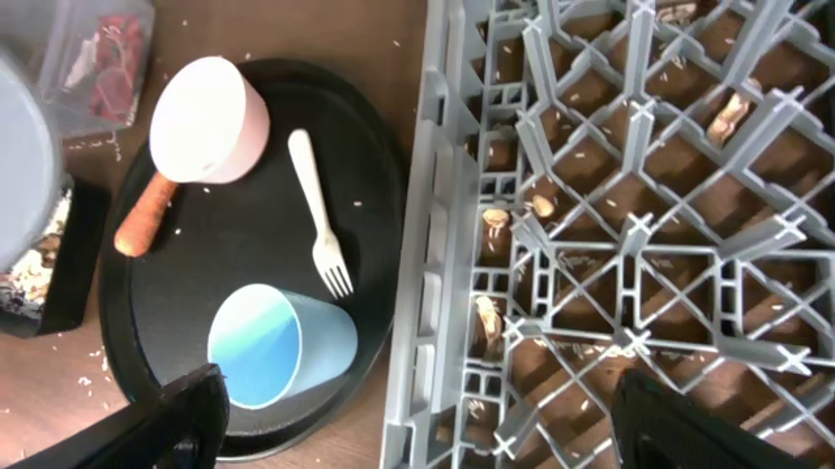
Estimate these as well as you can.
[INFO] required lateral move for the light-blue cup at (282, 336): left
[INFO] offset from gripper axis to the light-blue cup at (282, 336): 9.8 centimetres left, 12.8 centimetres down
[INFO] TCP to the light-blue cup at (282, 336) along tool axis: 18.1 centimetres
